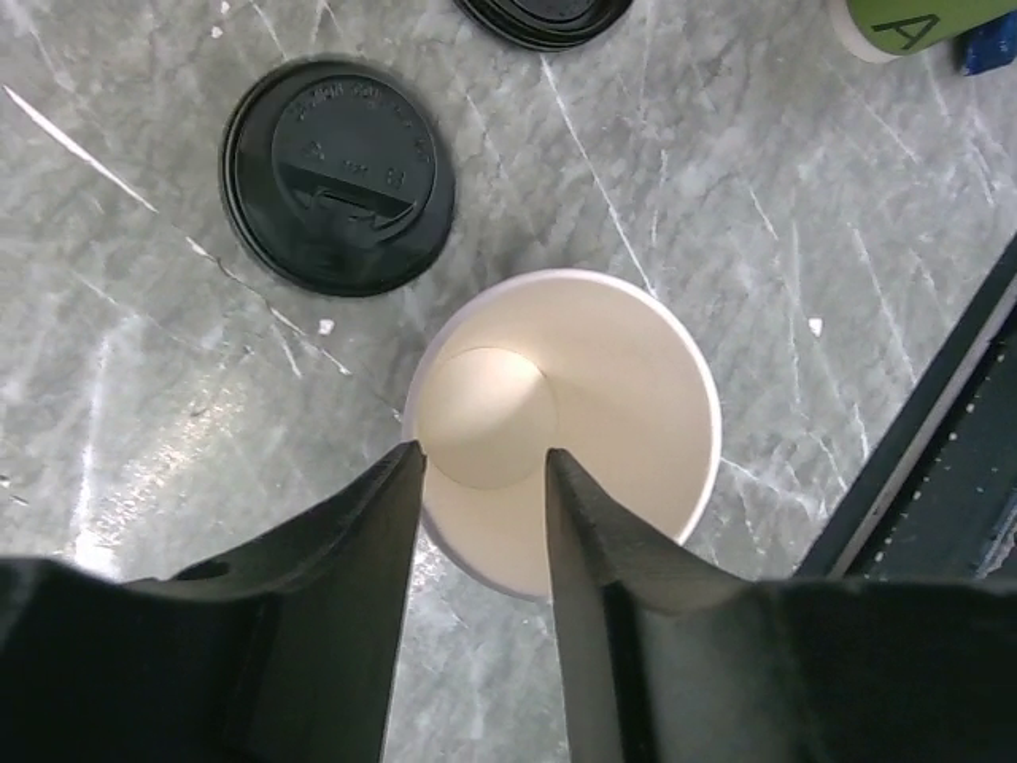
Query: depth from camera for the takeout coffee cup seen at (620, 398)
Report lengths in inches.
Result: The depth is 8.7 in.
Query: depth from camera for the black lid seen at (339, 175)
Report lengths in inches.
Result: The depth is 9.3 in.
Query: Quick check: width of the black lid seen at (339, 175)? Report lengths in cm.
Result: Around 8.8 cm across.
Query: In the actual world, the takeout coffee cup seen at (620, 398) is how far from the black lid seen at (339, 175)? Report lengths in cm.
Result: Approximately 13.5 cm.
